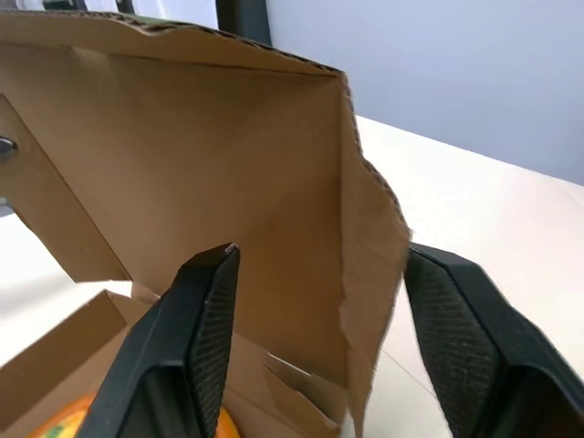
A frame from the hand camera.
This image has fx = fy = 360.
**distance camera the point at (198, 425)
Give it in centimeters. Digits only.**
6

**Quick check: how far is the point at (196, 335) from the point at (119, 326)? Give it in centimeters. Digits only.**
30

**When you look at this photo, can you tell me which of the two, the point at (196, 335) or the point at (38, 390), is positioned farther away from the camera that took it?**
point at (38, 390)

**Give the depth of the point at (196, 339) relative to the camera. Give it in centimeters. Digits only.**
6

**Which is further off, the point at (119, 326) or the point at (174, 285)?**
point at (119, 326)

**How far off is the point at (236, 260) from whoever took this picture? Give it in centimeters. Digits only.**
9

